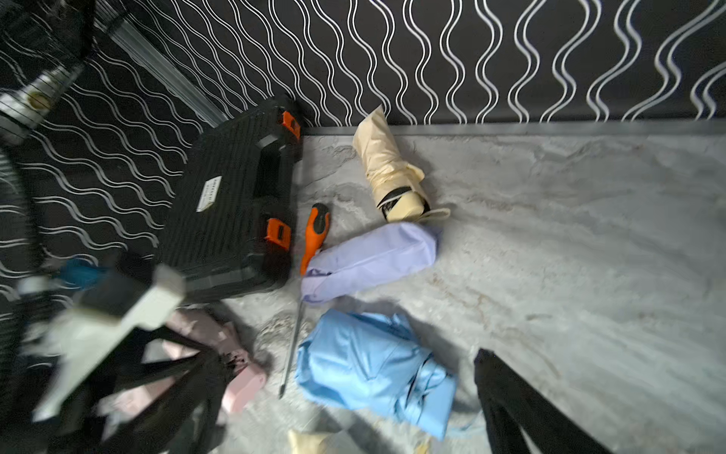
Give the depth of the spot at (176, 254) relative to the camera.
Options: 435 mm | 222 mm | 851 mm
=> 435 mm
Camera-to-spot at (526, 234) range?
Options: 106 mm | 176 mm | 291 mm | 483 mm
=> 291 mm
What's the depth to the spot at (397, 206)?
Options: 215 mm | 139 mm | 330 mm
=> 330 mm
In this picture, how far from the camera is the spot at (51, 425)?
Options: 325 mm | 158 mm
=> 158 mm
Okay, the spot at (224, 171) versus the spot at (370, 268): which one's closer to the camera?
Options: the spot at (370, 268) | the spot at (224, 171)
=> the spot at (370, 268)
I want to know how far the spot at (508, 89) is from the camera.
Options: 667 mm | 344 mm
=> 344 mm
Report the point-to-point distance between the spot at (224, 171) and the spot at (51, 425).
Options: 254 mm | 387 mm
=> 387 mm
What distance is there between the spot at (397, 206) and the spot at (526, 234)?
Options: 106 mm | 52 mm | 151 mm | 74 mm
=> 151 mm
